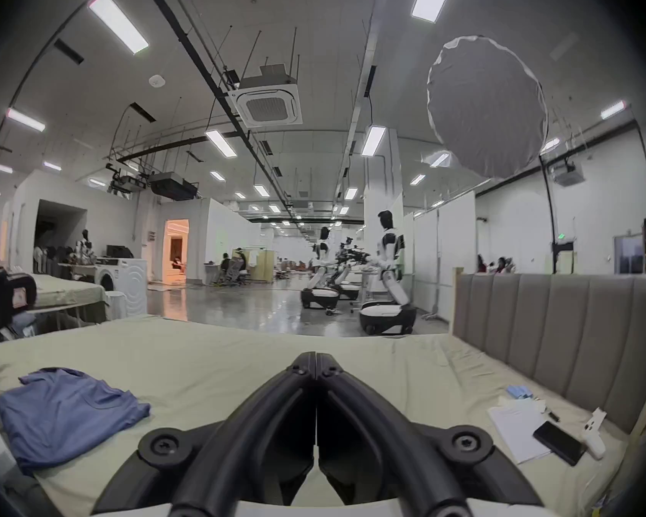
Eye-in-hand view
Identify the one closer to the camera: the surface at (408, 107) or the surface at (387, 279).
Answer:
The surface at (387, 279) is closer to the camera.
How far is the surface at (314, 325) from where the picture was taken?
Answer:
10.2 ft.
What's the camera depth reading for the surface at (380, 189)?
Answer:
21.0 ft from the camera.
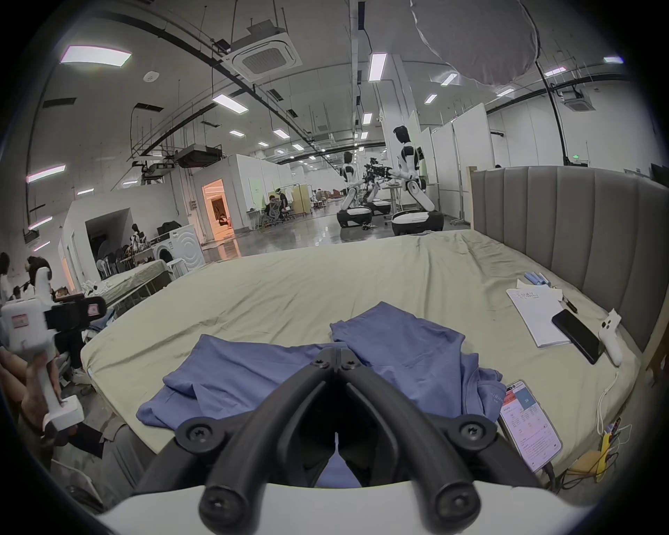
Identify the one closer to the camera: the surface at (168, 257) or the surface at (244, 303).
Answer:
The surface at (244, 303) is closer to the camera.
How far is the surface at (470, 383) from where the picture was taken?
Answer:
0.7 ft.
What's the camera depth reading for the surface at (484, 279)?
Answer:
1.6 ft from the camera.
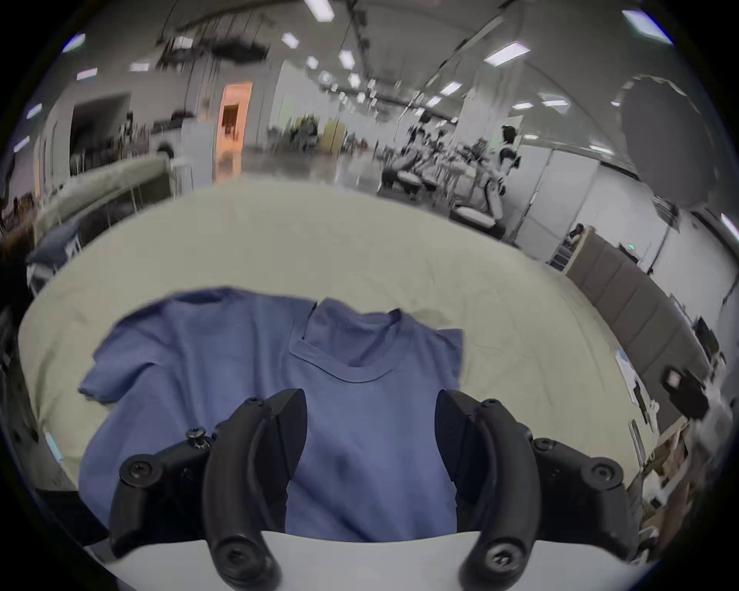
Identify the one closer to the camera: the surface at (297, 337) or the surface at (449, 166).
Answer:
The surface at (297, 337) is closer to the camera.
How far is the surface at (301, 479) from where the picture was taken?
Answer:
0.4 ft.
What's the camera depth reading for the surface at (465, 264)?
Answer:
1.9 ft from the camera.
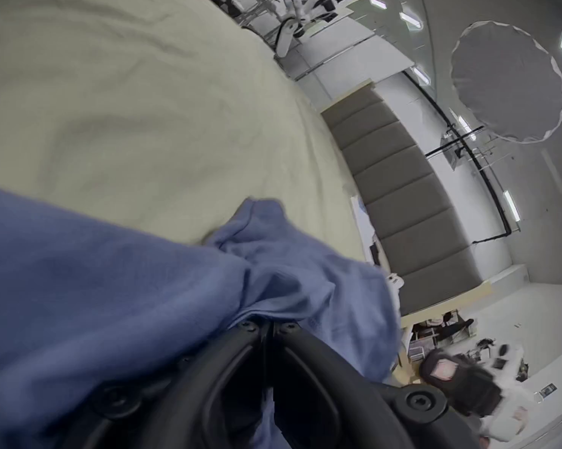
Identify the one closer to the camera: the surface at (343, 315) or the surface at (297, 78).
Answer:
The surface at (343, 315) is closer to the camera.
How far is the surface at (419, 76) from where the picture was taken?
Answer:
19.3 ft.
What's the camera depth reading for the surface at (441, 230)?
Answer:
2.2 ft from the camera.
